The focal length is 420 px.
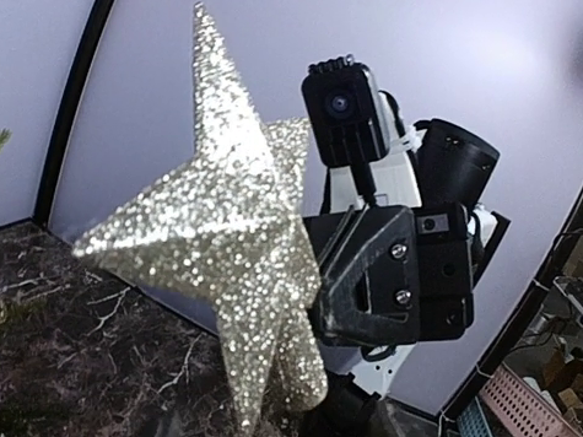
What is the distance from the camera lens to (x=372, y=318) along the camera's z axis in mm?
157

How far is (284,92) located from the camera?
2.378ft

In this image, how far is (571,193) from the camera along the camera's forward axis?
2.114ft

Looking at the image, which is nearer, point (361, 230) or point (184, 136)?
point (361, 230)

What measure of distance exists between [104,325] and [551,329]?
0.811 meters

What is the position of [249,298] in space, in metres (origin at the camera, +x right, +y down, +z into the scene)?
(-0.009, 0.017, 0.086)

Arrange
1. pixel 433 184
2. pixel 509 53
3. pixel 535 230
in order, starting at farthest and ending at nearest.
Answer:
pixel 535 230 > pixel 509 53 > pixel 433 184

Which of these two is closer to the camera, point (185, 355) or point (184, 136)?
point (185, 355)

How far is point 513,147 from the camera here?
655mm

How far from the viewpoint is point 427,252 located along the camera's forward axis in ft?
0.673

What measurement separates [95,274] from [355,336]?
0.749 metres

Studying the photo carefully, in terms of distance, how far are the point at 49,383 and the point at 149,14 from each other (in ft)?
2.290

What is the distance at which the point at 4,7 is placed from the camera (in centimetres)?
53.3

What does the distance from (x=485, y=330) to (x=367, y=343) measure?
2.276 ft

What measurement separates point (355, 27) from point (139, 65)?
432 mm

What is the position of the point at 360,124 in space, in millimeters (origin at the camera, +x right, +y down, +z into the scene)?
(34, -46, 202)

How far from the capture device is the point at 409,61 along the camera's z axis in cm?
66.6

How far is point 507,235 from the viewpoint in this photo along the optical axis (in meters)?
0.690

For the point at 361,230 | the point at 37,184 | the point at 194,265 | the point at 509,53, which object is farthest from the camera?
the point at 37,184

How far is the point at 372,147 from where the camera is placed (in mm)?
205

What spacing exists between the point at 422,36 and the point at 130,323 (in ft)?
2.341

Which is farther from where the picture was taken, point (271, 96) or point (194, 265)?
point (271, 96)

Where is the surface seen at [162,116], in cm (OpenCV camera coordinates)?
(-25.3, -20.1, 78.6)
